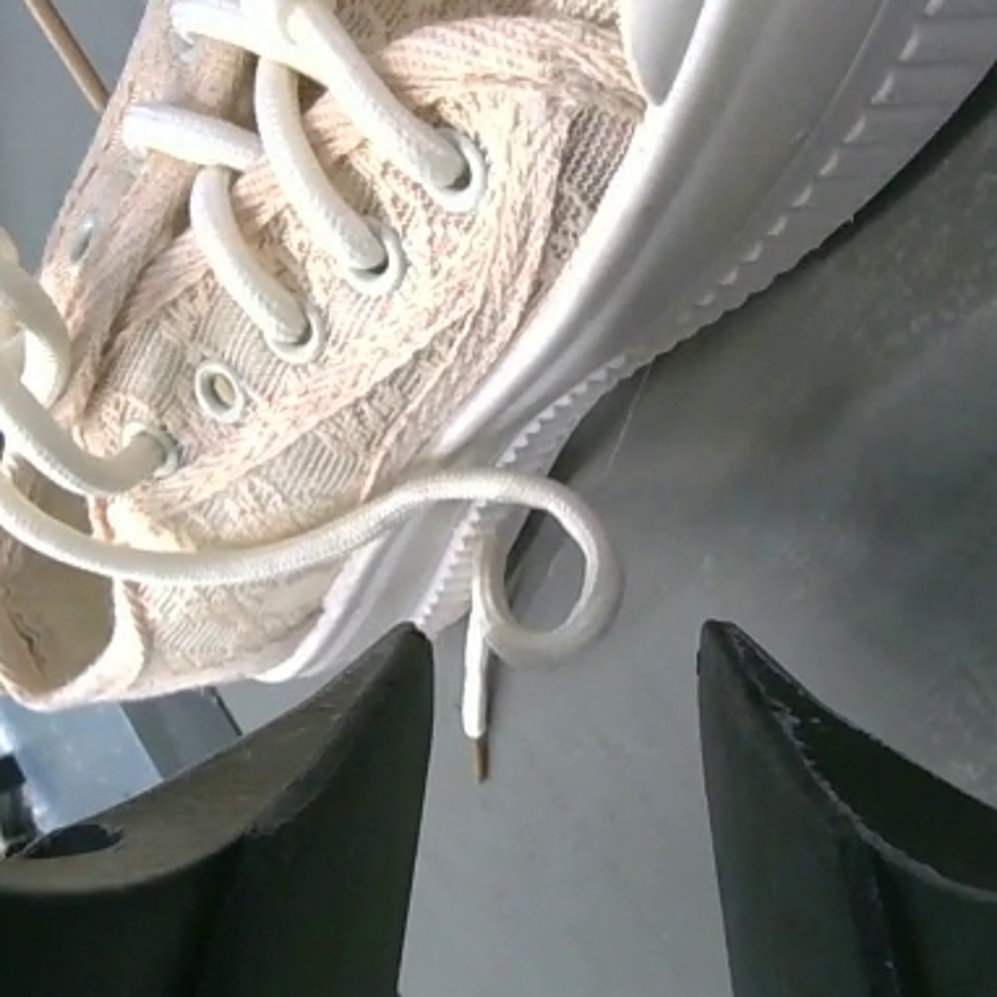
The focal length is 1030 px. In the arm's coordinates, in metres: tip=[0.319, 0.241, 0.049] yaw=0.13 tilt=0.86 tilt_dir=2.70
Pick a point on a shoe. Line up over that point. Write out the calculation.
Shoe: at (319, 327)
Going straight down, the gripper lands at: (716, 561)
Error right in the image ≈ -0.021 m
Error up in the image ≈ 0.048 m
Image right, in the arm's axes = (cos(yaw), sin(yaw)) = (cos(0.13), sin(0.13)) = (0.992, 0.130)
Image up, in the arm's axes = (-sin(yaw), cos(yaw)) = (-0.130, 0.992)
Move = error right * image right + error up * image up = -0.021 * (0.992, 0.130) + 0.048 * (-0.130, 0.992) = (-0.027, 0.045) m
Goal = tip + move = (0.319, 0.241) + (-0.027, 0.045) = (0.292, 0.286) m
Length of the move = sqrt((-0.027)^2 + 0.045^2) = 0.052 m
Lined up before moving (within 0.02 m)? 0.052 >= 0.02, so no
